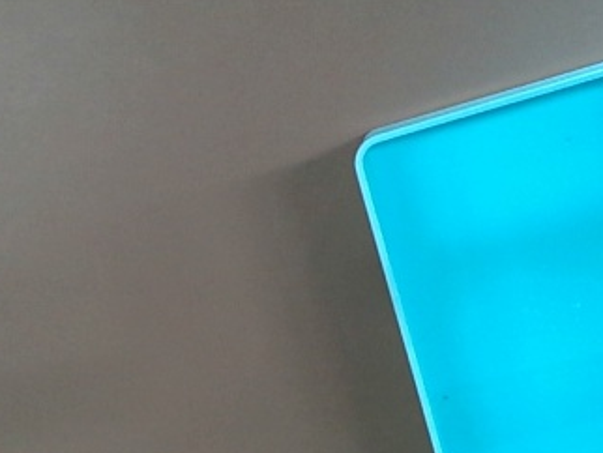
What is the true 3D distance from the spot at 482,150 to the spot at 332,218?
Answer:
10.7 centimeters.
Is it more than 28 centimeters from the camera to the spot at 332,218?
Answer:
Yep.
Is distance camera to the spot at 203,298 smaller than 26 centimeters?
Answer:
Nope.
